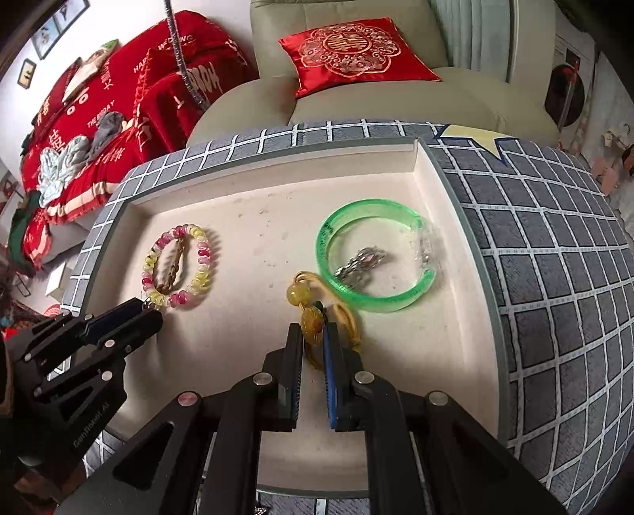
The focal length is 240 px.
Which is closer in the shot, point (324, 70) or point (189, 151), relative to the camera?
point (189, 151)

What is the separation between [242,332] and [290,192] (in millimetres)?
115

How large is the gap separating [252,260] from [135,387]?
13.6 cm

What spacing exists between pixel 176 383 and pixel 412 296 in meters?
0.157

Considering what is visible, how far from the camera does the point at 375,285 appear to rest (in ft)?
0.466

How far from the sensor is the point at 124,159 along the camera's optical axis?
2.174 ft

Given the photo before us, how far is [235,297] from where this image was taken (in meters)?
0.154

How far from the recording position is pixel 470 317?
11.1 cm

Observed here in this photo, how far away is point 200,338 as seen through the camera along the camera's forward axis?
0.144 m

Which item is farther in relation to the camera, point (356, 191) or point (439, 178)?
point (356, 191)

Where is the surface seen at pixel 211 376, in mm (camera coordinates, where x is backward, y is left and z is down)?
(-131, 61, 65)

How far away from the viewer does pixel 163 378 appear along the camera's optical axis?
134mm

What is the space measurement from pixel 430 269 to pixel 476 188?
109 mm

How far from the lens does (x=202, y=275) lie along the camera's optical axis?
0.159 meters

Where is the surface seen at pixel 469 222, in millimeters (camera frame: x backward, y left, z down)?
(-151, -118, -36)

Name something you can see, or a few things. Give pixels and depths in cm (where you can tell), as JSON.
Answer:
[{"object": "amber bead charm", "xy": [310, 321], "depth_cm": 12.6}, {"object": "green bangle", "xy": [372, 257]}]

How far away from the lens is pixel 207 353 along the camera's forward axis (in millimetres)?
139

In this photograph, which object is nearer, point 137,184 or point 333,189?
point 333,189
